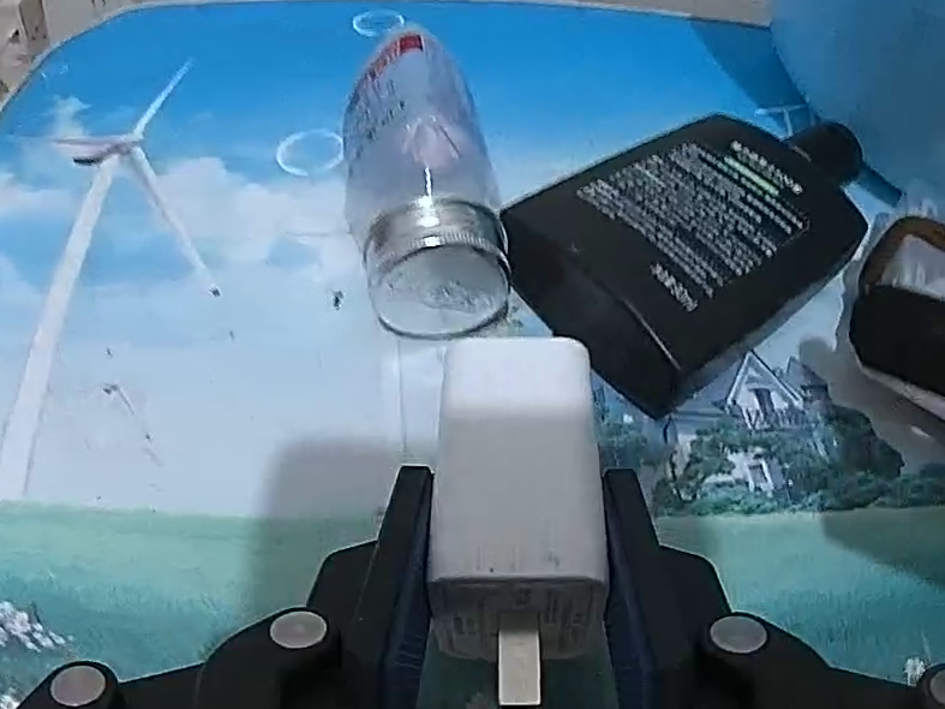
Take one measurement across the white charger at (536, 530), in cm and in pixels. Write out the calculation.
Physical size ≈ 2.5 cm
Opposite edges: (430, 530), (604, 530)
Size in pixels = 604 − 430 = 174 px
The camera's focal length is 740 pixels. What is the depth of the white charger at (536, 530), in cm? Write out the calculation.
Depth = focal length × physical size / size in pixels = 740 × 2.5 / 174 = 10.6 cm
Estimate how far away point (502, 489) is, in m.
0.104
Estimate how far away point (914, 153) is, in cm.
20.7
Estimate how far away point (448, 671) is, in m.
0.122
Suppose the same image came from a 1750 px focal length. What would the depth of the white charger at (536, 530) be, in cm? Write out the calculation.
Depth = focal length × physical size / size in pixels = 1750 × 2.5 / 174 = 25.1 cm
